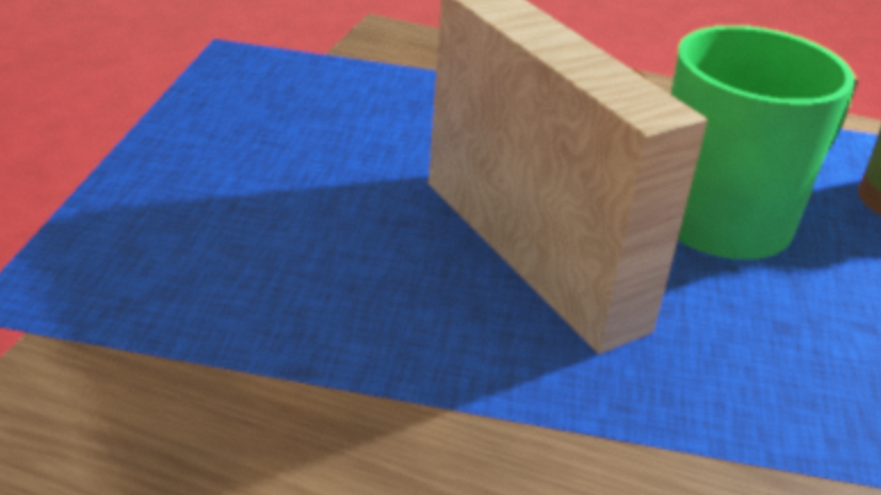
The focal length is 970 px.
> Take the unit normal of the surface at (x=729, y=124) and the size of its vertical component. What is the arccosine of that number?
88 degrees
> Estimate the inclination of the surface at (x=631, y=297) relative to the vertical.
0 degrees
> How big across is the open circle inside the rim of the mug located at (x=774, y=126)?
0.087 m
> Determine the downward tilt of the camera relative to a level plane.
37 degrees
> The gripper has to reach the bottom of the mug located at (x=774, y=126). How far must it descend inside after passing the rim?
0.099 m
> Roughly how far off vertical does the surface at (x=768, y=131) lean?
2 degrees
